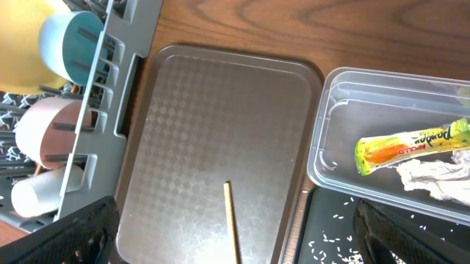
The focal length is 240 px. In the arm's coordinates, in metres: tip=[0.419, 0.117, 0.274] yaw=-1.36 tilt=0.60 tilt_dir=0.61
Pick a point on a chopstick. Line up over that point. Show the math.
Chopstick: at (231, 219)
Where the gripper would land: (281, 175)
Error right in the image ≈ -0.079 m
Error up in the image ≈ -0.070 m
Image right, in the arm's axes = (cos(yaw), sin(yaw)) = (cos(-1.36), sin(-1.36)) = (0.209, -0.978)
Image up, in the arm's axes = (-sin(yaw), cos(yaw)) = (0.978, 0.209)
Move = error right × image right + error up × image up = -0.079 × (0.209, -0.978) + (-0.070) × (0.978, 0.209) = (-0.085, 0.063) m
Goal = tip + move = (0.419, 0.117) + (-0.085, 0.063) = (0.334, 0.180) m
Distance to move = √((-0.085)² + 0.063²) = 0.106 m
Lined up already (within 0.02 m)? 0.106 ≥ 0.02, so no
